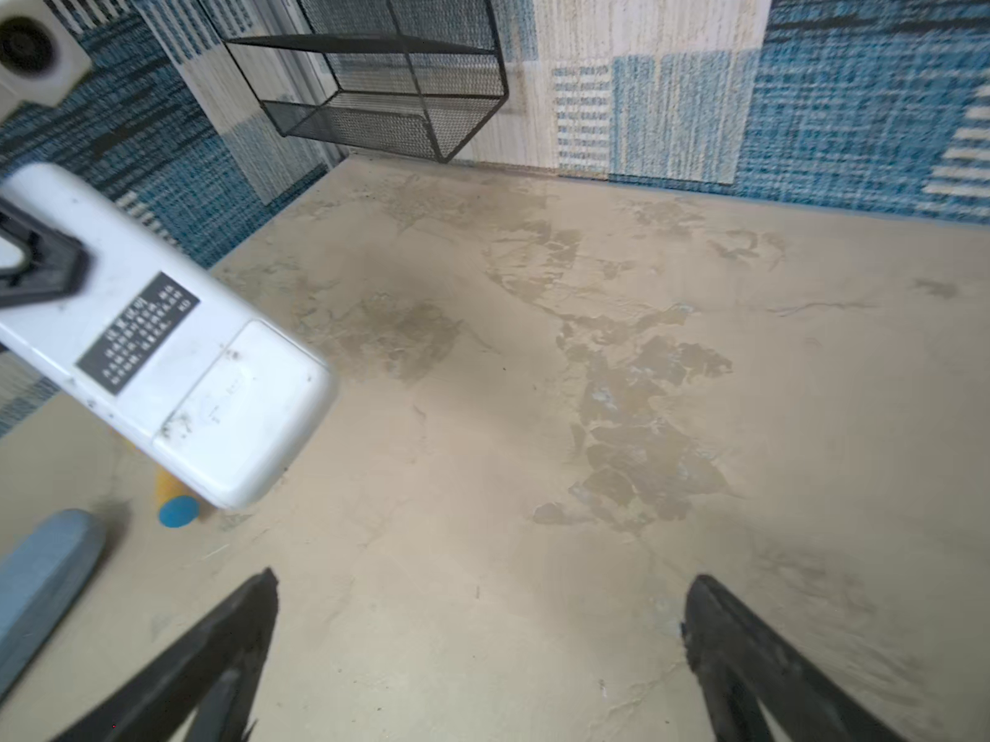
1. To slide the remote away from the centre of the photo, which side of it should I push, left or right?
Right
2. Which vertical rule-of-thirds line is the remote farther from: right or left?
Right
